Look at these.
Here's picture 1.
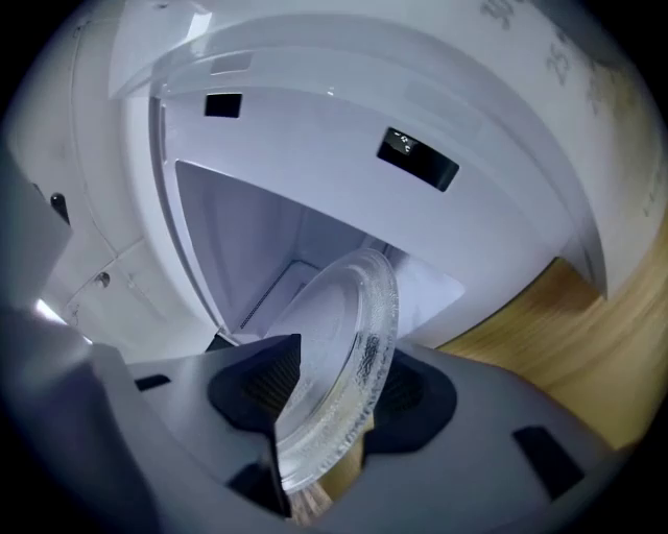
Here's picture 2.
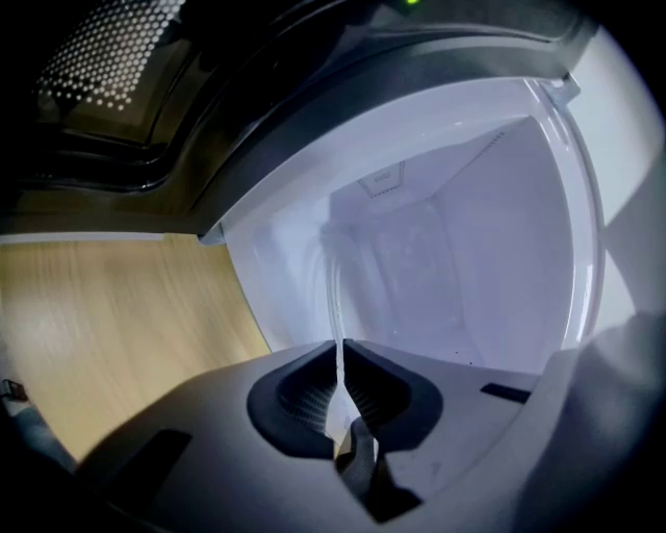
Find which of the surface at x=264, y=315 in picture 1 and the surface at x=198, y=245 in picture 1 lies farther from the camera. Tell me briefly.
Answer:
Probably the surface at x=264, y=315 in picture 1.
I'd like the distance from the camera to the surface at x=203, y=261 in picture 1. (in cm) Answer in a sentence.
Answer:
I'd say 13.3 centimeters.
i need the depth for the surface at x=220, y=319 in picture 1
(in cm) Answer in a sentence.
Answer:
The camera is 20.8 centimeters from the surface at x=220, y=319 in picture 1.
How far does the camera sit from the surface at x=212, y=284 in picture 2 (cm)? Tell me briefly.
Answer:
Roughly 10.3 centimeters from the viewpoint.
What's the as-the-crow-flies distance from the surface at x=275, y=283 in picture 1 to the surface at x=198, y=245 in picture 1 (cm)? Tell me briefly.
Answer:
Somewhere around 25.5 centimeters.
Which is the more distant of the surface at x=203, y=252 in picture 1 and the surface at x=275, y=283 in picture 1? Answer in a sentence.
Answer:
The surface at x=275, y=283 in picture 1 is the more distant one.
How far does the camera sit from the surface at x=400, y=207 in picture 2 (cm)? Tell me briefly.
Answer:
28.5 centimeters from the camera.
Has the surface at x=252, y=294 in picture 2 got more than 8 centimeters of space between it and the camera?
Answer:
yep
